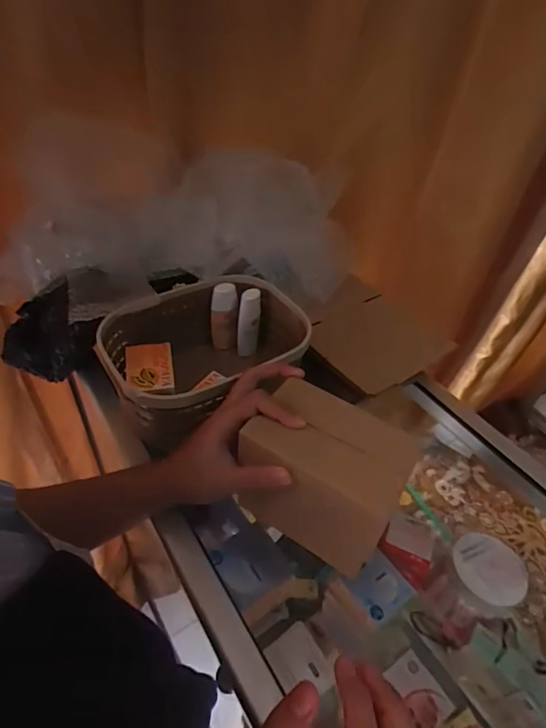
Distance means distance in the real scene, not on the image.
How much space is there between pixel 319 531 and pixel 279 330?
264 millimetres

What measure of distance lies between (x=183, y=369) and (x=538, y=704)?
1.747 feet

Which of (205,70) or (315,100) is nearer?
(205,70)

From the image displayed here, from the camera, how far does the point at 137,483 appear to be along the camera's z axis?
39.7 cm

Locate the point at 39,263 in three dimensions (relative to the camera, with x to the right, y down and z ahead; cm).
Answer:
(-28.1, -12.0, 52.8)

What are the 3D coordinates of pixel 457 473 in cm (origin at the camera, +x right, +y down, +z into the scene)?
(68.2, 40.4, 162.8)

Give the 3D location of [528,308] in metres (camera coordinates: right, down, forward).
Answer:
(0.687, -0.149, 1.183)

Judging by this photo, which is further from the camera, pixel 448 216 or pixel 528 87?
pixel 448 216

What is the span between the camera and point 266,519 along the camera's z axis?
407mm

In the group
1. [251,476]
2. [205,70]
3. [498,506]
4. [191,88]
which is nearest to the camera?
[251,476]

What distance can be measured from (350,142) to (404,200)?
0.208 m

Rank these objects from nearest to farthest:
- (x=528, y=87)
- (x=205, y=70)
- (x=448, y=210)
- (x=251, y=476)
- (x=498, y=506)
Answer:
1. (x=251, y=476)
2. (x=205, y=70)
3. (x=528, y=87)
4. (x=448, y=210)
5. (x=498, y=506)

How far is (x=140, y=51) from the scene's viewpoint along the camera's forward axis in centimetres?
53.3

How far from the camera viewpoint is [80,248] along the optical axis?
563mm

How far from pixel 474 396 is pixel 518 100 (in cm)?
92.2

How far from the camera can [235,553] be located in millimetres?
508

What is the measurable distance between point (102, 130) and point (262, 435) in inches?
22.47

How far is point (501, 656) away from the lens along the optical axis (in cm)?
48.2

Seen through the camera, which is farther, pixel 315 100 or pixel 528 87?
pixel 528 87

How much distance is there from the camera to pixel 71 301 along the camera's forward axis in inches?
19.93

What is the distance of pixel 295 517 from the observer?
39.4 centimetres

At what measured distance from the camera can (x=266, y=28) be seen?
1.244ft

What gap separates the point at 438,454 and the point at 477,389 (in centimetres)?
39.1
